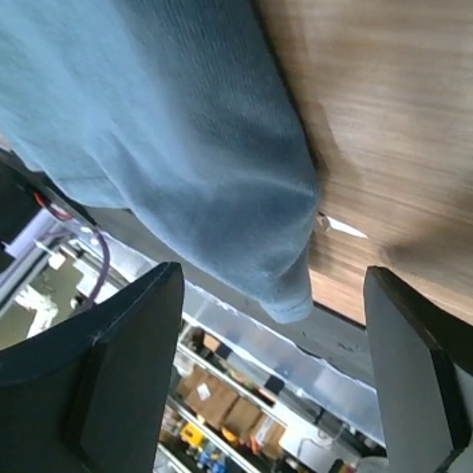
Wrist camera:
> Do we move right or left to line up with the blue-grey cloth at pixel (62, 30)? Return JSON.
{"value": "left"}
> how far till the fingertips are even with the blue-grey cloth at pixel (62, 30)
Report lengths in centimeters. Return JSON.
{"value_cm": 2.9}
